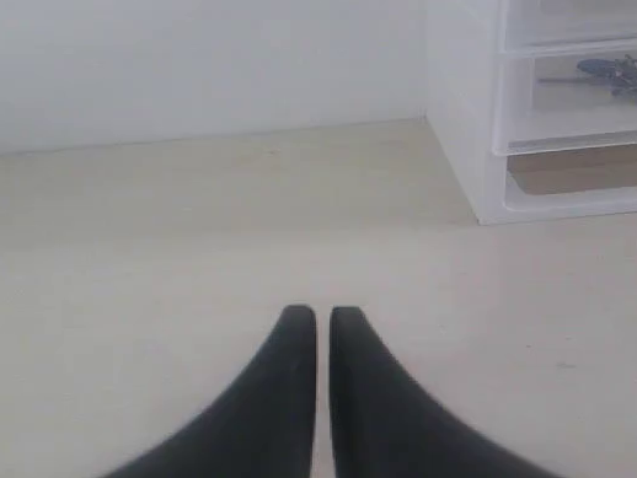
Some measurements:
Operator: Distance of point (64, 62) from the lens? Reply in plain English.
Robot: About 24 inches.
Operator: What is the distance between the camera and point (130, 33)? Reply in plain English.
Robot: 24 inches or so.
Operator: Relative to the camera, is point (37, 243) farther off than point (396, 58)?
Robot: no
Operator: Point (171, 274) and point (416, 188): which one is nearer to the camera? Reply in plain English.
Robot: The closer one is point (171, 274).
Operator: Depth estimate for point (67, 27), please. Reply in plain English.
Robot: Looks like 23 inches.
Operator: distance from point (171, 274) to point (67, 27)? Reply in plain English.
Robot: About 12 inches, straight-line.
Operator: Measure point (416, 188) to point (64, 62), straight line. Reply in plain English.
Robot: Somewhere around 15 inches.
